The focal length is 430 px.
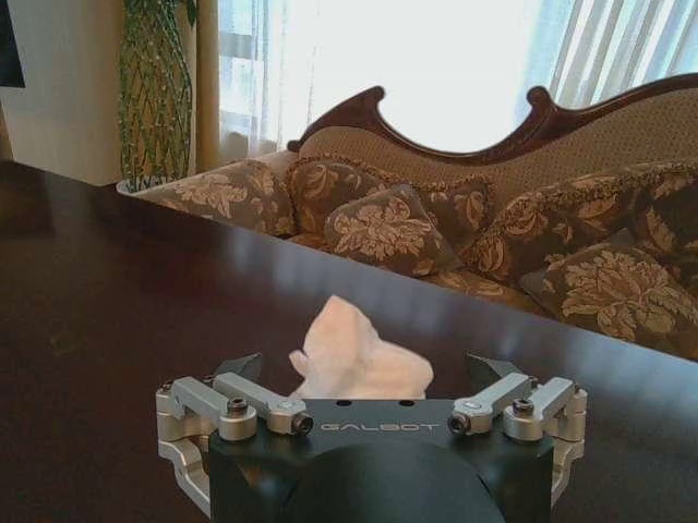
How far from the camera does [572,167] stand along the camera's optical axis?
134.3 centimetres

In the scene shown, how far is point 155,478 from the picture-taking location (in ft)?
0.66

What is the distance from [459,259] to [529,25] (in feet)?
3.84

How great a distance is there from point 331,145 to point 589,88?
115.0cm

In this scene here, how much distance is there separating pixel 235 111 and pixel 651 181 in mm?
2122

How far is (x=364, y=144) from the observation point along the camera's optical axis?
1605mm

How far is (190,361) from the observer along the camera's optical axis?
0.28 metres

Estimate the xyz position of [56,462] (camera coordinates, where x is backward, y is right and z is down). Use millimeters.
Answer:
(-203, -139, 95)

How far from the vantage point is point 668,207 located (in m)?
1.12

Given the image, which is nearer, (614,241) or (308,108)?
(614,241)

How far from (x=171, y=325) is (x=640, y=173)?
1281 millimetres

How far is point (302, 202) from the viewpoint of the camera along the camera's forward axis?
1481 mm

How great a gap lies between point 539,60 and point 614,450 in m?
1.99

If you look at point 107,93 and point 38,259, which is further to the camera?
point 107,93

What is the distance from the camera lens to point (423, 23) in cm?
193.6

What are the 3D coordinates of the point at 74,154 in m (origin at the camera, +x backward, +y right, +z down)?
(-2.366, -1.515, -0.621)

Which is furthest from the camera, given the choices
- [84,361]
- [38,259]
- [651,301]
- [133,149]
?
[133,149]

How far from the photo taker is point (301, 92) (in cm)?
227.6

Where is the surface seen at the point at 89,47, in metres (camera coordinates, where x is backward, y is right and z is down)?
(-2.267, -1.371, -1.171)

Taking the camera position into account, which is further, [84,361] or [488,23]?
[488,23]

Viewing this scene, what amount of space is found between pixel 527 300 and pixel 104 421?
117.0cm

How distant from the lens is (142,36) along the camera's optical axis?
164.5cm

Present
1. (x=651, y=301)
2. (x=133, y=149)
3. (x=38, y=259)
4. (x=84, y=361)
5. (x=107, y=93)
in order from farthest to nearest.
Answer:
(x=107, y=93)
(x=133, y=149)
(x=651, y=301)
(x=38, y=259)
(x=84, y=361)
